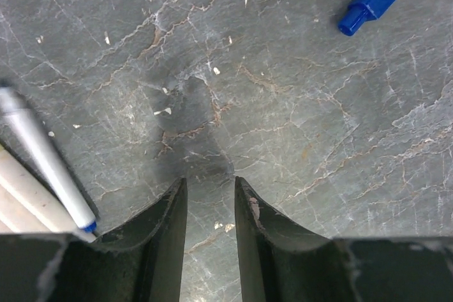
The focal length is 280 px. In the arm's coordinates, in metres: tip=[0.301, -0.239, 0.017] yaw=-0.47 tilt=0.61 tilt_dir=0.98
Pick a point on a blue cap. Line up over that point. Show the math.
Blue cap: pixel (365, 11)
Where the gripper would land: (209, 179)
Gap right in the image ≈ 0.072 m
Gap up in the image ≈ 0.085 m
Image right, in the arm's axes = (cos(yaw), sin(yaw)) = (cos(-0.47), sin(-0.47)) = (0.892, -0.453)
Image up, in the arm's axes = (-sin(yaw), cos(yaw)) = (0.453, 0.892)
Move = gap right · image right + gap up · image up = 0.072 · (0.892, -0.453) + 0.085 · (0.453, 0.892) = (0.103, 0.043) m
New position = tip + move = (0.301, -0.239) + (0.103, 0.043) = (0.404, -0.196) m
Distance to move = √(0.103² + 0.043²) = 0.112 m
Lined up before moving (within 0.02 m)? 0.112 ≥ 0.02, so no
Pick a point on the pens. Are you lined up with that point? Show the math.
Pens: pixel (35, 154)
Where the gripper would land: (209, 179)
Gap right in the image ≈ -0.089 m
Gap up in the image ≈ 0.019 m
Image right, in the arm's axes = (cos(yaw), sin(yaw)) = (cos(-0.47), sin(-0.47)) = (0.892, -0.453)
Image up, in the arm's axes = (-sin(yaw), cos(yaw)) = (0.453, 0.892)
Move = gap right · image right + gap up · image up = -0.089 · (0.892, -0.453) + 0.019 · (0.453, 0.892) = (-0.071, 0.057) m
New position = tip + move = (0.301, -0.239) + (-0.071, 0.057) = (0.230, -0.182) m
Distance to move = √((-0.071)² + 0.057²) = 0.091 m
Lined up (within 0.02 m)? 0.091 ≥ 0.02, so no
